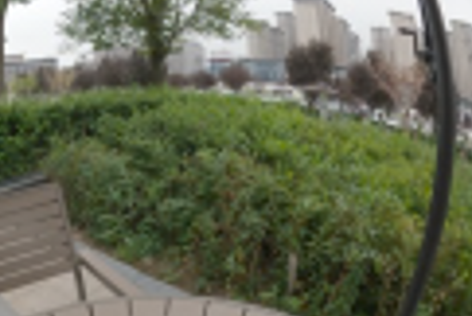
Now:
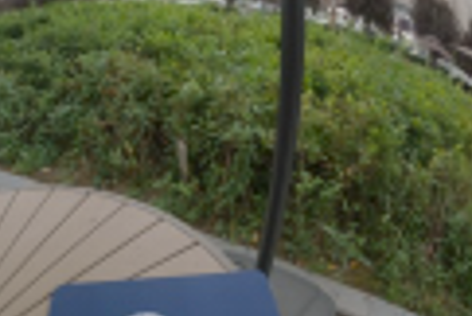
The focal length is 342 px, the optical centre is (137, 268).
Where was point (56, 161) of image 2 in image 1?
[159, 254]
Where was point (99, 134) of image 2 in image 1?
[212, 236]
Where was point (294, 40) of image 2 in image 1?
[443, 185]
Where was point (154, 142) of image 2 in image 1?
[263, 251]
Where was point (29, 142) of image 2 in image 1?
[133, 229]
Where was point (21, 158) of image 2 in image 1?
[124, 243]
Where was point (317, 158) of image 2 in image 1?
hidden
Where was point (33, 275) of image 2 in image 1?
out of view
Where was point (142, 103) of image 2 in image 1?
[258, 211]
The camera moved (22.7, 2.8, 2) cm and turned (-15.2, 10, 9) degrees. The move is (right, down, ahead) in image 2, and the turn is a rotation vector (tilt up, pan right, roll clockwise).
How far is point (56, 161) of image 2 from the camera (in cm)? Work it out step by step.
In image 1: (159, 254)
Lens distortion: too large to triangulate
Depth by eye ≈ 211.8 cm
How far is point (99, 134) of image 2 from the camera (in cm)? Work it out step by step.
In image 1: (212, 236)
Lens distortion: too large to triangulate
Depth by eye ≈ 178.0 cm
